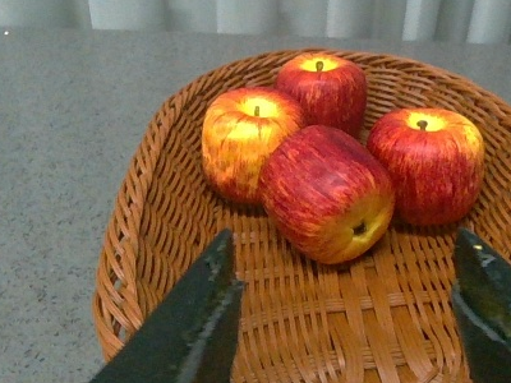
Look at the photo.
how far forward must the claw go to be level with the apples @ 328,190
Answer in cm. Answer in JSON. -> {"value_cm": 12.8}
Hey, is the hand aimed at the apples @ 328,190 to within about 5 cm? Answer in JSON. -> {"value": false}
